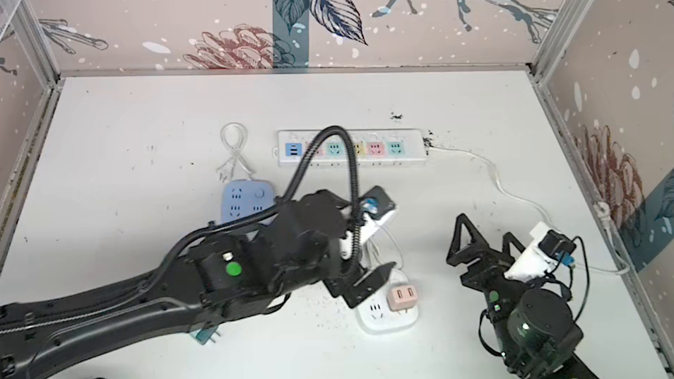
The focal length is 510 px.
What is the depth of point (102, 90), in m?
1.216
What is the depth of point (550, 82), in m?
1.259
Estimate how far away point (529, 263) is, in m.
0.694
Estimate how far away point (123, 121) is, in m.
1.150
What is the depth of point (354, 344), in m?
0.845
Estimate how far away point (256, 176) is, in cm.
104.8
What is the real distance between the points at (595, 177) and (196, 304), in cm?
95.4
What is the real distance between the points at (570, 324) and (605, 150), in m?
0.571
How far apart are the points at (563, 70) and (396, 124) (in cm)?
42.8
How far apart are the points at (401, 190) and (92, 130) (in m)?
0.682
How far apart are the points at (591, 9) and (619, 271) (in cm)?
53.4
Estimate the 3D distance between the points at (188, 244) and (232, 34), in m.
0.745
